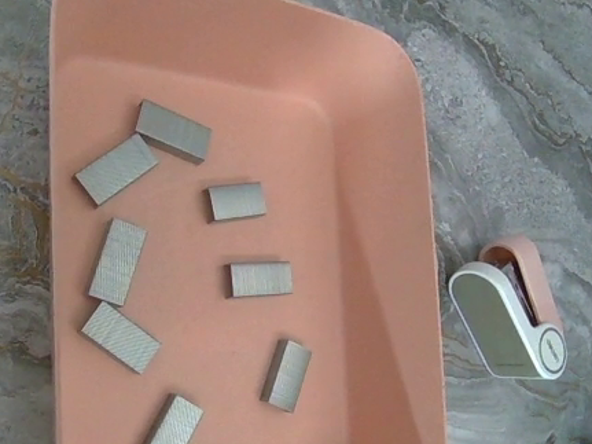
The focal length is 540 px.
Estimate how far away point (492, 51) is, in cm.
28.7
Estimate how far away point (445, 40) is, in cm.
27.0
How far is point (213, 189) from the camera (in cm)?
19.5
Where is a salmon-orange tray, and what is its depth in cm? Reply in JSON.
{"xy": [381, 239], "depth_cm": 20.8}
